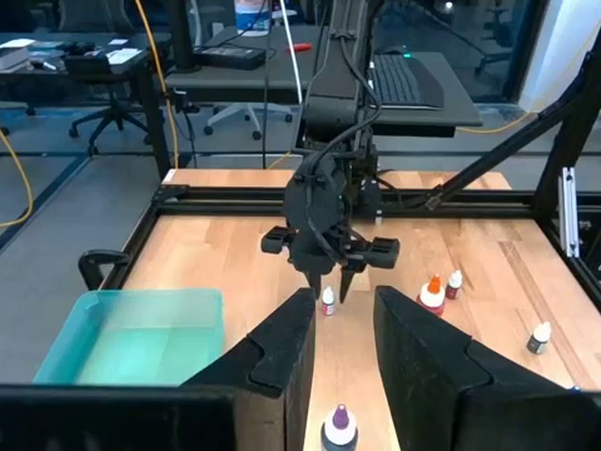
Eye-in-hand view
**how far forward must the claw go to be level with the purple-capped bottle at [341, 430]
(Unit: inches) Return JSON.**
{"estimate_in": 6.9}

